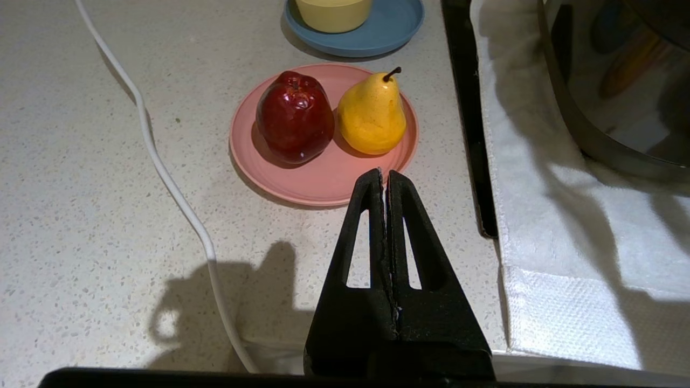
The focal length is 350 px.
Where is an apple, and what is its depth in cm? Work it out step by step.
Location: (295, 123)
Edge pixels: (273, 81), (317, 154)
Size in the image = √((317 − 273)² + (154 − 81)²) = 85 px
Actual size ≈ 7.9 cm
Distance = focal length × actual size / size in the image = 350 × 7.9 / 85 = 32.5 cm
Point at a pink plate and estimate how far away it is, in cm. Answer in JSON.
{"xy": [315, 184], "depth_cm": 35.8}
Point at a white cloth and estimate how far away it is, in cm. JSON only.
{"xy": [595, 225], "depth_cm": 33.2}
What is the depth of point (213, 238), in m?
0.331
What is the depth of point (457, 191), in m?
0.358
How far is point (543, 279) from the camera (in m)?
0.315
